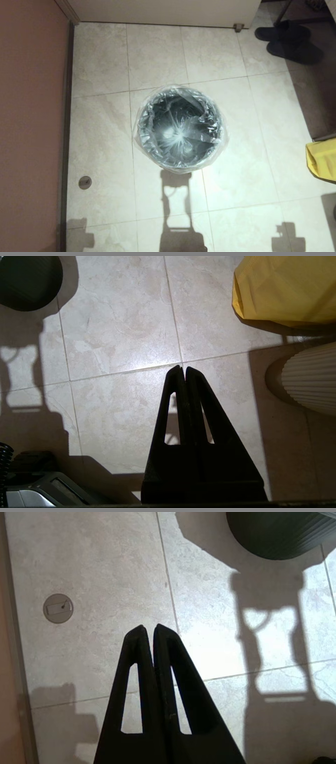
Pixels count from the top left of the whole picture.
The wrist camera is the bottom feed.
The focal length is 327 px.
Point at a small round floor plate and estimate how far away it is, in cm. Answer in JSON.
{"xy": [58, 608], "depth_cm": 62.6}
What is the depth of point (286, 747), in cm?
60.0
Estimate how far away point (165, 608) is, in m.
0.625
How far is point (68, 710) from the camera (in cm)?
61.8
